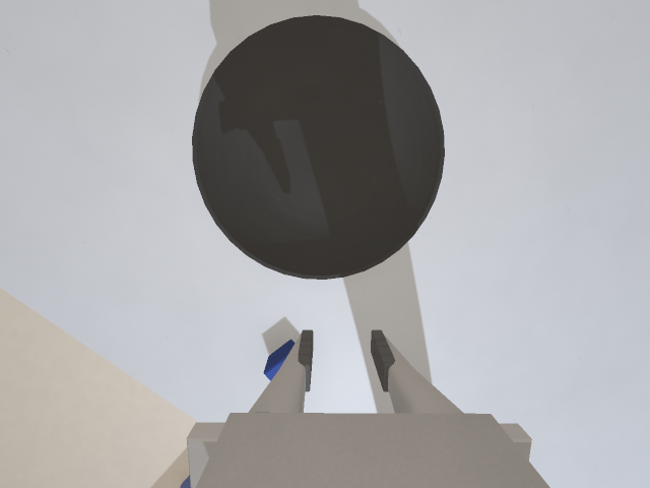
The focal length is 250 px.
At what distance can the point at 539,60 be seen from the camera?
21.2cm

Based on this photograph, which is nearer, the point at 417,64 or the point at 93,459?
the point at 417,64

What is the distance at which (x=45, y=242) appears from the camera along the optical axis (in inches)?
8.68

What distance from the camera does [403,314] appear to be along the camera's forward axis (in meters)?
0.243

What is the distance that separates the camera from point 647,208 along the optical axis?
9.28 inches

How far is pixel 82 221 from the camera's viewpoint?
219 mm

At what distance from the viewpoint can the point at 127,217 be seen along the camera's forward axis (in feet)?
0.721

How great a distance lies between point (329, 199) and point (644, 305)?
329 millimetres

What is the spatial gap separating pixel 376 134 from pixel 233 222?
136 mm

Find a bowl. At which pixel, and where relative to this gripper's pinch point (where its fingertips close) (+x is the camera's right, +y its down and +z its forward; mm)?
[318, 147], offset (-15, -133, 75)

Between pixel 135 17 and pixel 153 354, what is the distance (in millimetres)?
283

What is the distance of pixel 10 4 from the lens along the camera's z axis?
19.2 centimetres

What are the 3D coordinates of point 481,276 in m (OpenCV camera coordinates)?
(0.149, 0.030, 0.240)

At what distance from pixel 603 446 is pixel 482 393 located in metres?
0.157

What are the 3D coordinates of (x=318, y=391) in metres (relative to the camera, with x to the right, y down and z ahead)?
(-0.007, 0.147, 0.253)

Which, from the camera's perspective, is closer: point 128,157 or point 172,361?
point 128,157

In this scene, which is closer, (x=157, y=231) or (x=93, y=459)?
(x=157, y=231)

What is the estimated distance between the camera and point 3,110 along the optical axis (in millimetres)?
203
